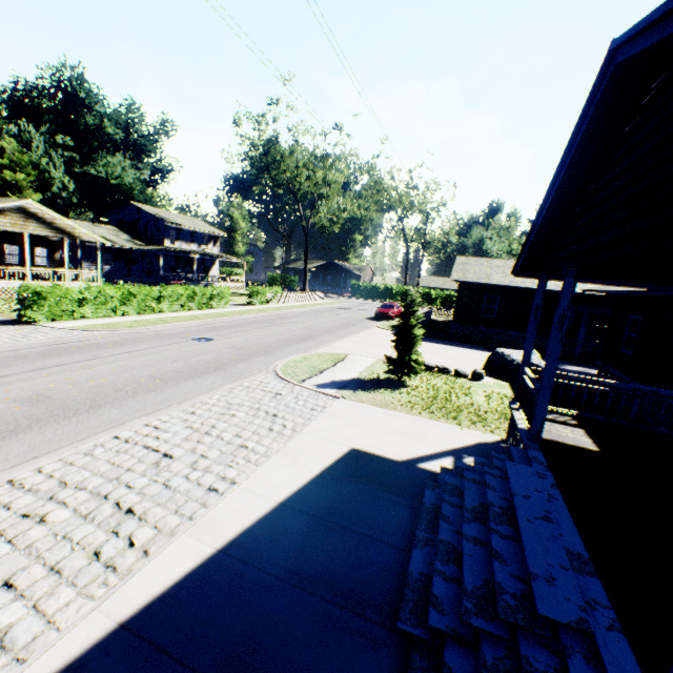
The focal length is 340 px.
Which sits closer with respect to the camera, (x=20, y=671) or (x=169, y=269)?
(x=20, y=671)

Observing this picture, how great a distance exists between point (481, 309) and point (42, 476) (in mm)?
26526

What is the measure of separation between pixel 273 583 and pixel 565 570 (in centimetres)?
339

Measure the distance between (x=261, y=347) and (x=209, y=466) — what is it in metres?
10.4

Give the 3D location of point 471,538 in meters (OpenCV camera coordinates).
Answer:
(1.79, 2.69, 4.47)

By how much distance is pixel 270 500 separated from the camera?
584cm

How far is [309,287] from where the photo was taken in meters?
74.3

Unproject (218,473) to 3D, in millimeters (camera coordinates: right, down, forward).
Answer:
(-2238, 2597, 6367)

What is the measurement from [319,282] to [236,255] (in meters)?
20.7

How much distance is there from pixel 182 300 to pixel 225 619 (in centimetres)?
2367

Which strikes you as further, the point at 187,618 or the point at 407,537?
the point at 407,537

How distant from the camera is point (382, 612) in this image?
4.07 meters

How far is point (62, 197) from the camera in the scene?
47.5 meters

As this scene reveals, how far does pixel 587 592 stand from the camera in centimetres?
337

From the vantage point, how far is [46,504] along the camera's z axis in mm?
5113

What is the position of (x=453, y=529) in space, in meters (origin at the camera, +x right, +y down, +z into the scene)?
(1.70, 2.80, 4.89)

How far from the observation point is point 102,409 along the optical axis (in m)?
8.43

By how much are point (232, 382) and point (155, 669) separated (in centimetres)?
842

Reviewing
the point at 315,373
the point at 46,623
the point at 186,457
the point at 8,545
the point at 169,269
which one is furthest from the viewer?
the point at 169,269

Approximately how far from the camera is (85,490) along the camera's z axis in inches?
215

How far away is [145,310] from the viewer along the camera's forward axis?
2375cm

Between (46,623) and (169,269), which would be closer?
(46,623)

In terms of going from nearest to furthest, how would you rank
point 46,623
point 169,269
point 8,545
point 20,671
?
1. point 20,671
2. point 46,623
3. point 8,545
4. point 169,269
